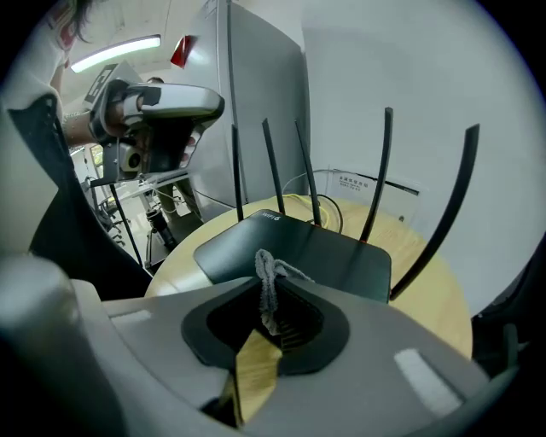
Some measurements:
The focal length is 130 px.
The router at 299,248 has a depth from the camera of 166 millimeters.
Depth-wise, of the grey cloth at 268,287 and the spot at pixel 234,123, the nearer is the grey cloth at 268,287.
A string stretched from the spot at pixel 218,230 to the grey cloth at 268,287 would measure 227 millimeters.
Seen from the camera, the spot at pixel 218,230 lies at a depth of 287 millimeters.
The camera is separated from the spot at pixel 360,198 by 360 millimeters.
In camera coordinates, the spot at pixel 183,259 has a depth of 208 millimeters.
